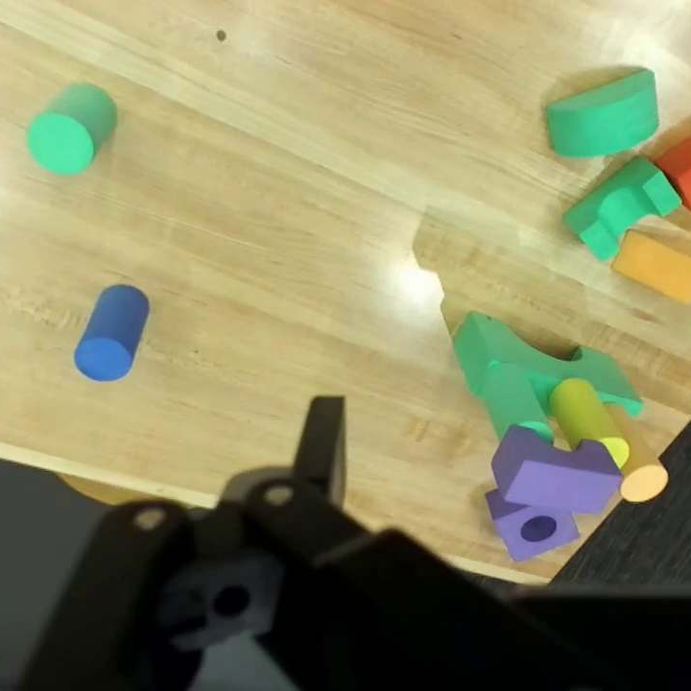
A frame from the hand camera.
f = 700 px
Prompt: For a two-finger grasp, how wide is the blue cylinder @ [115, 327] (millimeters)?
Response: ~37 millimetres

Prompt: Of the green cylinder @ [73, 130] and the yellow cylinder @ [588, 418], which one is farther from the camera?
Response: the yellow cylinder

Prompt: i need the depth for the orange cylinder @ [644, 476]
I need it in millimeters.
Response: ~531 millimetres

